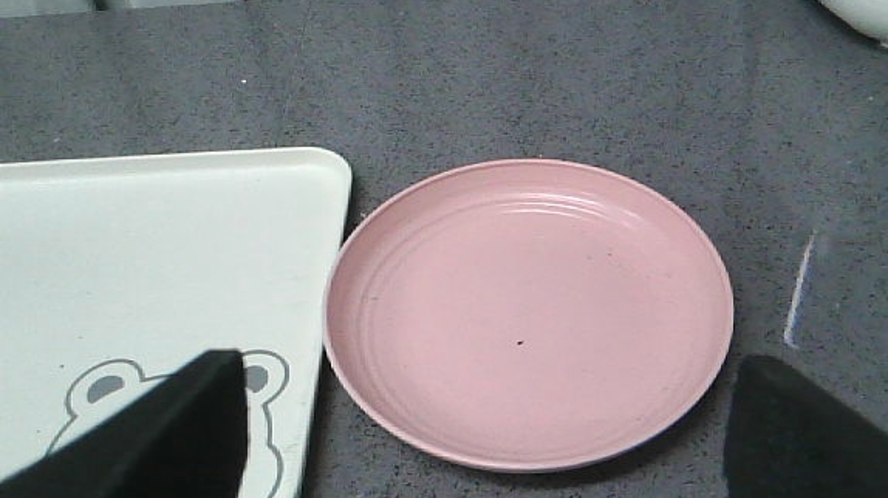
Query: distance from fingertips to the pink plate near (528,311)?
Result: 0.27 m
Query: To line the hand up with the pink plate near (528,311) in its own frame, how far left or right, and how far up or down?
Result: 0.02 m right / 0.11 m down
